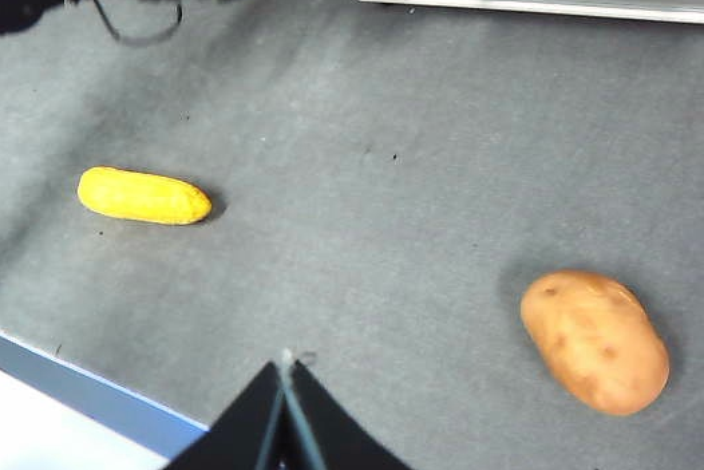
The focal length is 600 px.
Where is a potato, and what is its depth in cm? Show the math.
Pixel: (596, 343)
Edge pixels: (556, 270), (638, 410)
Size in pixels = sqrt((638 - 556)^2 + (410 - 270)^2) = 162 px
Actual size ≈ 9.0 cm
Depth = focal length * actual size / size in pixels = 600 * 9.0 / 162 = 33.3 cm
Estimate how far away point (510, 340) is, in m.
0.406
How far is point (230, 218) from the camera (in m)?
0.523
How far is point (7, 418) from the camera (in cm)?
51.3
